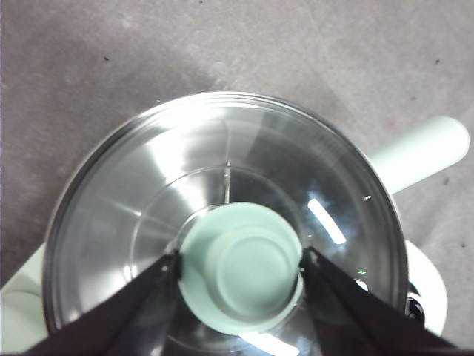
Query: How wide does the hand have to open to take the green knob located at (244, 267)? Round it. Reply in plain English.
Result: To grasp the green knob located at (244, 267), the gripper must open about 4 centimetres.
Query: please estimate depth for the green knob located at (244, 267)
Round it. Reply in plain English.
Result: The range from the camera to the green knob located at (244, 267) is 11 centimetres.
